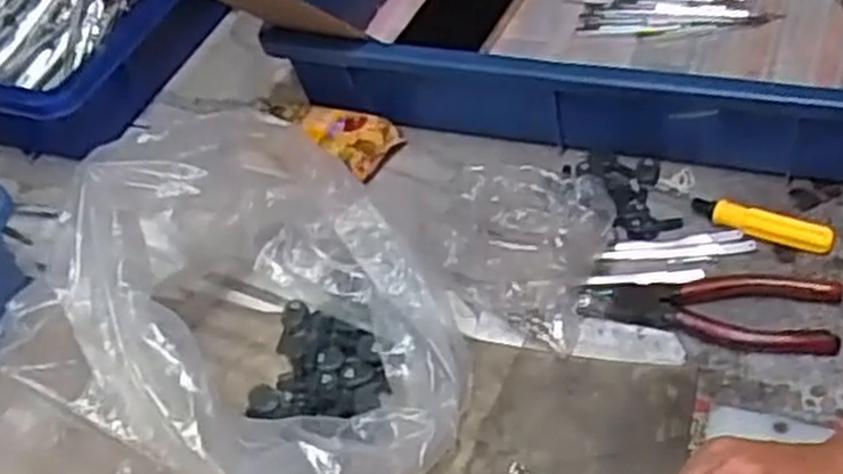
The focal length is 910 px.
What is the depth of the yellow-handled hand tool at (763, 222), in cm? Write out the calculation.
Opposite edges: (691, 205), (834, 243)
True span parallel to the image plane ≈ 8.8 cm
Span in pixels = √((834 − 691)² + (243 − 205)²) = 148 px
Distance = focal length × true span ÷ span in pixels = 910 × 8.8 ÷ 148 = 54.1 cm
